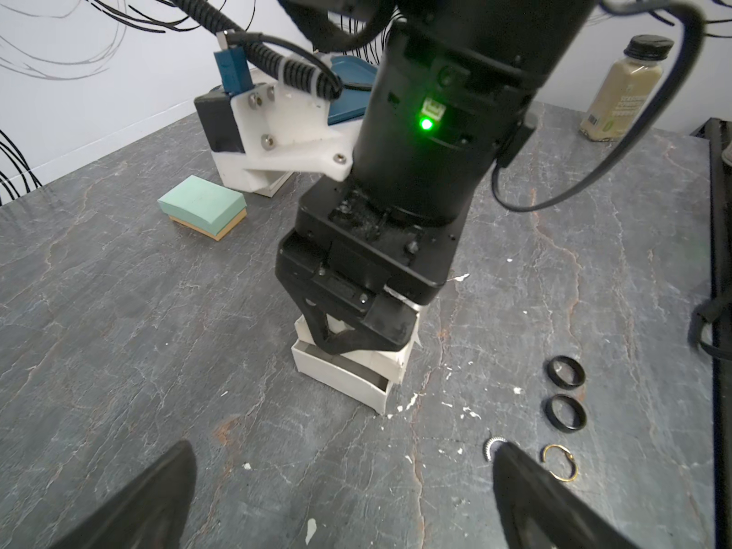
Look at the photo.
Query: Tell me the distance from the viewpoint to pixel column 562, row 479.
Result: Pixel column 562, row 479 sits about 202 mm away.
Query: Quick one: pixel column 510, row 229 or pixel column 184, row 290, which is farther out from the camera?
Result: It's pixel column 510, row 229.
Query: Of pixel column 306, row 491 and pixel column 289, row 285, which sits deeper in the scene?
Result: Pixel column 306, row 491 is more distant.
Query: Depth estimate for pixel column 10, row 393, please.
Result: Its depth is about 220 mm.
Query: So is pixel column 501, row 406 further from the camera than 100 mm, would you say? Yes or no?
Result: Yes.
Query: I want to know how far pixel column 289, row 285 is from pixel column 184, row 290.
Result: 201 mm
